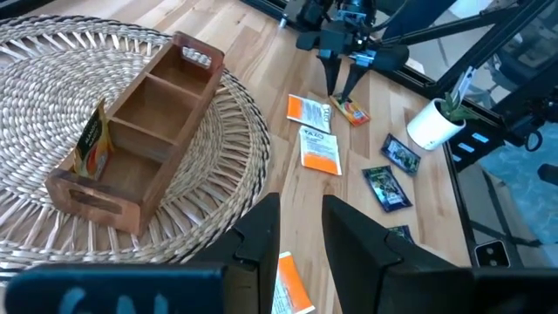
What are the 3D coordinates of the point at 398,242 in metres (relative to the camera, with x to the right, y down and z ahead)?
(0.029, 0.020, 0.069)

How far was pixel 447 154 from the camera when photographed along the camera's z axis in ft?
1.904

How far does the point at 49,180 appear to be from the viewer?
0.212 meters

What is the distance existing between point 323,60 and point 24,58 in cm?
41.7

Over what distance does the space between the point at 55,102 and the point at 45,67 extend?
0.058 m

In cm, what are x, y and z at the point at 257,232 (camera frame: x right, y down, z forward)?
(-0.6, 1.8, 7.2)

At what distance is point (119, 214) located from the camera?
0.771ft

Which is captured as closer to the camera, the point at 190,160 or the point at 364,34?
the point at 190,160

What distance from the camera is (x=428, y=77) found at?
71.0 centimetres

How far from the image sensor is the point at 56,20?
0.376 meters

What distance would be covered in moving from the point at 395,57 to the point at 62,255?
485 mm

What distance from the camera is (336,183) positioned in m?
0.413

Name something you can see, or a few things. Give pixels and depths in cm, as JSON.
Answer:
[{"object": "white-and-orange sachet", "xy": [292, 288], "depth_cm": 29.6}, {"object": "wooden tray", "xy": [166, 114], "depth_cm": 34.9}]

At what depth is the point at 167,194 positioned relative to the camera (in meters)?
0.303

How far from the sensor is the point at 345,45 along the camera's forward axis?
426 mm

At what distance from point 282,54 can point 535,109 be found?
2.115 ft

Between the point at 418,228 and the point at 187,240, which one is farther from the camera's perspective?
the point at 418,228

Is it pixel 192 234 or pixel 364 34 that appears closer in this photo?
pixel 192 234
